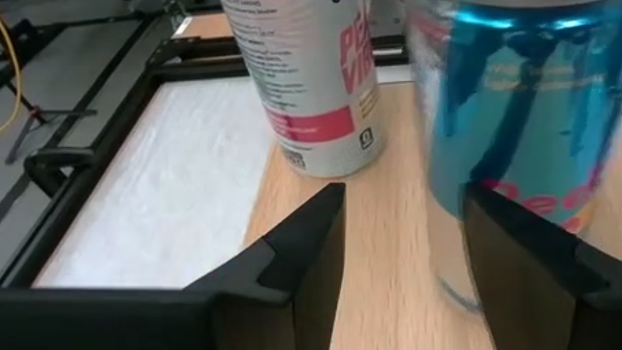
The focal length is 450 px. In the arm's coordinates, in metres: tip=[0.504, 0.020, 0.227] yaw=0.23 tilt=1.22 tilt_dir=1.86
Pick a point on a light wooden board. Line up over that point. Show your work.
Light wooden board: at (378, 282)
Going straight down, the gripper lands at: (421, 339)
Offset right in the image ≈ -0.015 m
Offset up in the image ≈ 0.024 m
Image right, in the arm's axes = (cos(yaw), sin(yaw)) = (cos(0.23), sin(0.23)) = (0.974, 0.228)
Image up, in the arm's axes = (-sin(yaw), cos(yaw)) = (-0.228, 0.974)
Move = offset right * image right + offset up * image up = -0.015 * (0.974, 0.228) + 0.024 * (-0.228, 0.974) = (-0.020, 0.020) m
New position = tip + move = (0.504, 0.020) + (-0.020, 0.020) = (0.484, 0.040) m
Length of the move = sqrt((-0.020)^2 + 0.020^2) = 0.028 m
Lined up to begin with (within 0.02 m)? 0.028 >= 0.02, so no
